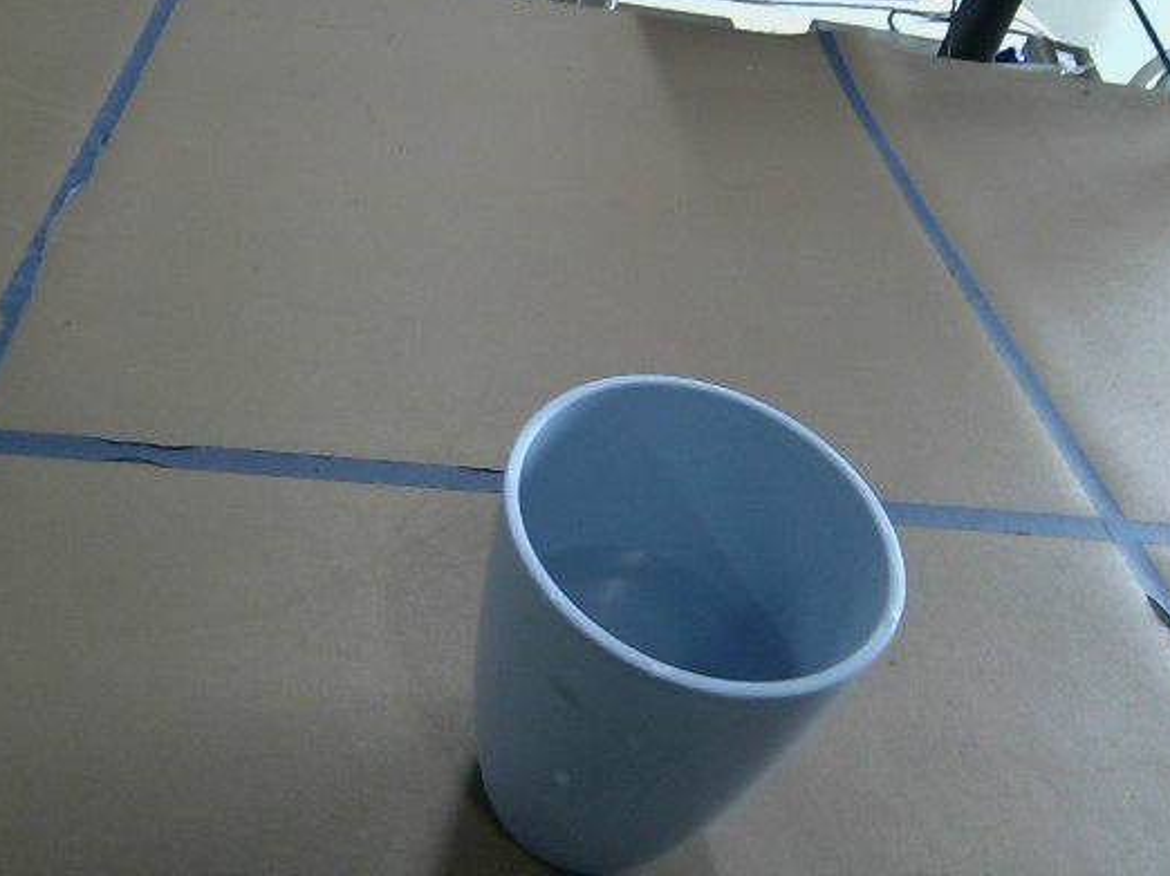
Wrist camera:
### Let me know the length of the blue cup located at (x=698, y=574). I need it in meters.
0.110 m

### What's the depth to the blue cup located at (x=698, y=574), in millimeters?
252 mm

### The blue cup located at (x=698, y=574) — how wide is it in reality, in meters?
0.071 m

